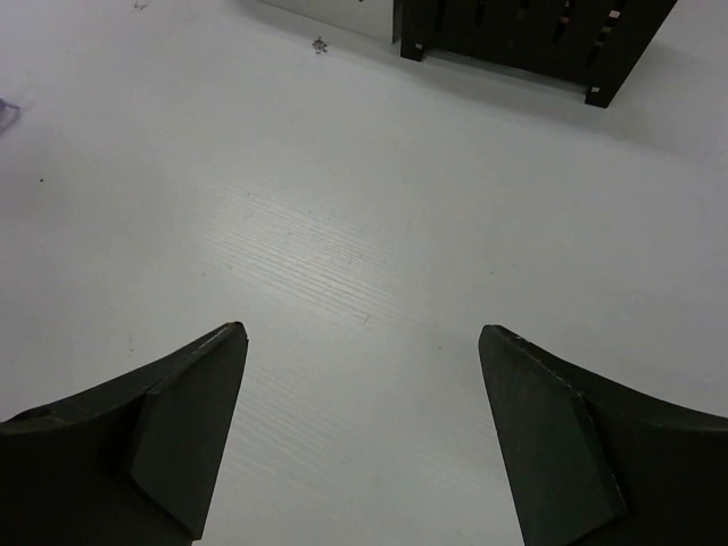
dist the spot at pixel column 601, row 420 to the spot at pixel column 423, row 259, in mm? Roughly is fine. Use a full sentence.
The distance separating the spot at pixel column 601, row 420 and the spot at pixel column 423, row 259 is roughly 265 millimetres.
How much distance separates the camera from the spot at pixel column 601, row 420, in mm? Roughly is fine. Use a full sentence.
The scene depth at the spot at pixel column 601, row 420 is 72 millimetres.
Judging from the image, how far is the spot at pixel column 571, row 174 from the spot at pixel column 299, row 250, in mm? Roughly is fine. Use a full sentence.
The distance of the spot at pixel column 571, row 174 from the spot at pixel column 299, row 250 is about 225 millimetres.
